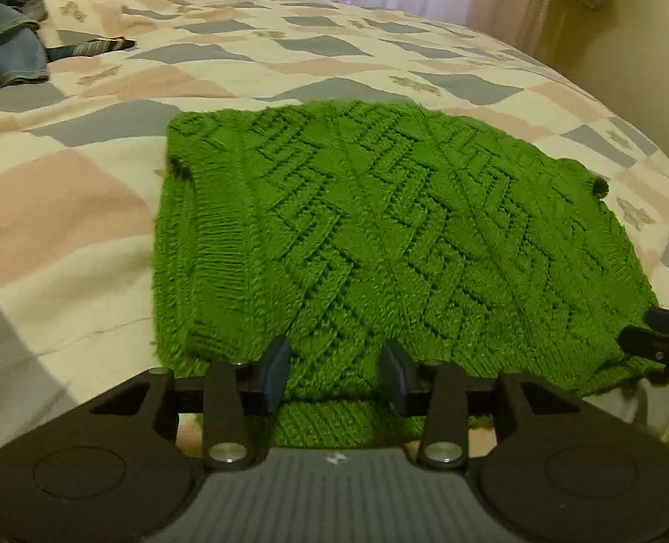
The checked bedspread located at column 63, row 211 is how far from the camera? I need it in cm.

~18.6 cm.

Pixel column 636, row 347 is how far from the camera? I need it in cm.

~16.6 cm.

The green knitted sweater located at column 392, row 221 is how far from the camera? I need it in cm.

~21.1 cm.

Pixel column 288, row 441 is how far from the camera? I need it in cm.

~13.2 cm.

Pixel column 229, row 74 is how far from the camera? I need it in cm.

~42.0 cm.

